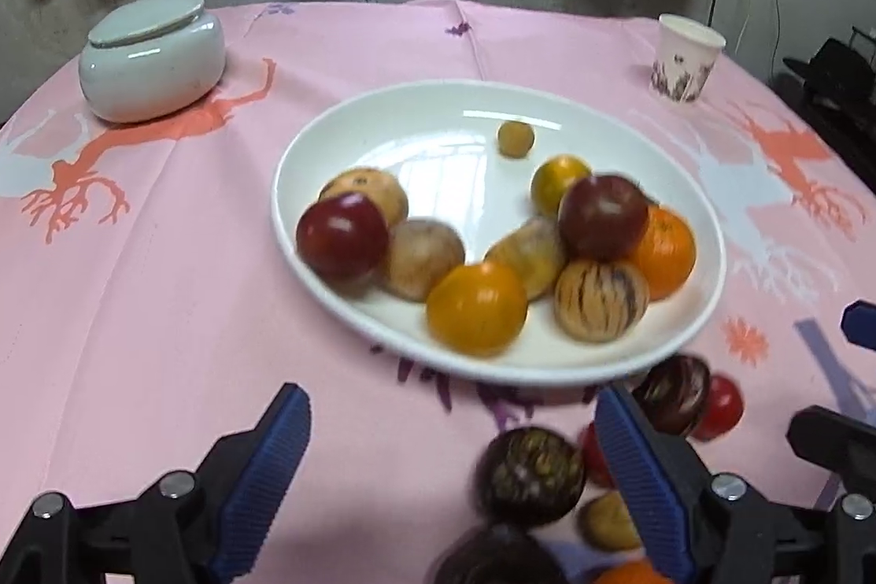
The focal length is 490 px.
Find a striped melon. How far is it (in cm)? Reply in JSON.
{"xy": [601, 301], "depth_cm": 19.7}
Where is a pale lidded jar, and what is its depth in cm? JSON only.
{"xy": [153, 56], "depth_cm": 30.0}
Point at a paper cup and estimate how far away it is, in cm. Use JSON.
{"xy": [685, 68], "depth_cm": 40.8}
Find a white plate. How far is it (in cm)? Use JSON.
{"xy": [436, 116], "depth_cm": 33.9}
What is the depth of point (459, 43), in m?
0.462
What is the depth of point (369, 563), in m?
0.149
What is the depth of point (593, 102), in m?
0.415
